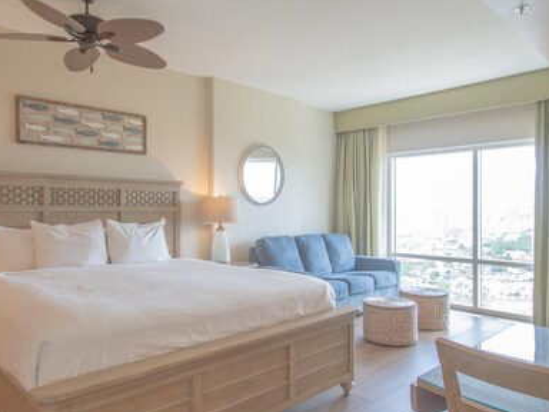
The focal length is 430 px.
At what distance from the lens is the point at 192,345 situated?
2.21m

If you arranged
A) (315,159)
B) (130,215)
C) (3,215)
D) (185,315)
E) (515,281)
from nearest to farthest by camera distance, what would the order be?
(185,315) < (3,215) < (130,215) < (515,281) < (315,159)

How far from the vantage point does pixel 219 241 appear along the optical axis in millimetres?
4651

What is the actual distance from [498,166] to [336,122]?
231cm

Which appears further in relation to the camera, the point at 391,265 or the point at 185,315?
the point at 391,265

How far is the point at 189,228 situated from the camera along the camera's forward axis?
474 centimetres

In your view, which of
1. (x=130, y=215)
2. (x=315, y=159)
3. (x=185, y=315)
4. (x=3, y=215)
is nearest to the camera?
(x=185, y=315)

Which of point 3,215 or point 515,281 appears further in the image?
point 515,281

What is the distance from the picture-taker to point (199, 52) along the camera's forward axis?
3.99m

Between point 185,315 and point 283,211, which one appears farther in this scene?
point 283,211

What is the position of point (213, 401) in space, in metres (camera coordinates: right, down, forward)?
(-0.31, 0.99, 2.25)

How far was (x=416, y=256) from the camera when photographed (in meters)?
5.96

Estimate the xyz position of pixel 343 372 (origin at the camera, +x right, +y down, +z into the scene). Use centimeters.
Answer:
(47, 112, 300)

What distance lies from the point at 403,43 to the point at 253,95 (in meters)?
2.07

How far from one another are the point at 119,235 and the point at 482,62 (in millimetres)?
3828

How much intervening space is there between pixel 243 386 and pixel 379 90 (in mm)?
4107

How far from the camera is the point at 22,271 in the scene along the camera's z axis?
3.16 metres

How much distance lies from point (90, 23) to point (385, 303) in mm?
3403

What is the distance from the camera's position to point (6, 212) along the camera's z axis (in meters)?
3.40

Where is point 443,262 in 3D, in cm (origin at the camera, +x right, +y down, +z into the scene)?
(218, 72, 572)

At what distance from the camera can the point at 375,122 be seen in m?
6.03

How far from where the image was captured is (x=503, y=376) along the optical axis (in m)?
1.05

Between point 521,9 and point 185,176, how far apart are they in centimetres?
337
